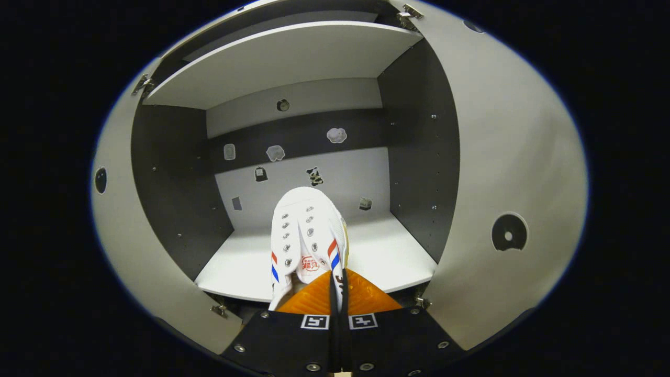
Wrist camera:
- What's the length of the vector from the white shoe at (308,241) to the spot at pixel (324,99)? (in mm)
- 382 mm
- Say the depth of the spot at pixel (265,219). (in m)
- 0.463 m
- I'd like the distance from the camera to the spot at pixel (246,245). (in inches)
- 14.8 in
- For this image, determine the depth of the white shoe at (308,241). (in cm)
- 15.2 cm
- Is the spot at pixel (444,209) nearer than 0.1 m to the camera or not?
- no
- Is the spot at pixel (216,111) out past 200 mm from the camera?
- yes
